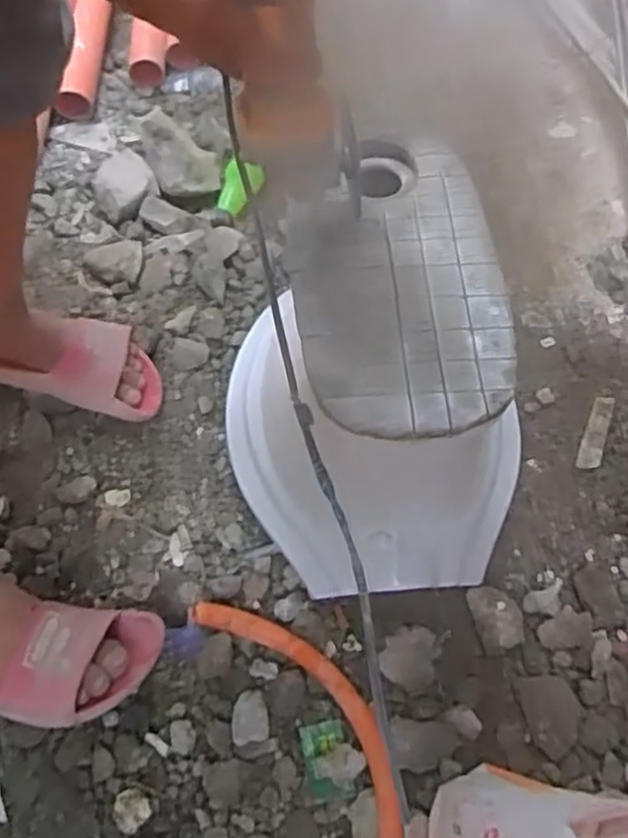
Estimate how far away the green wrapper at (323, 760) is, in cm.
68.6
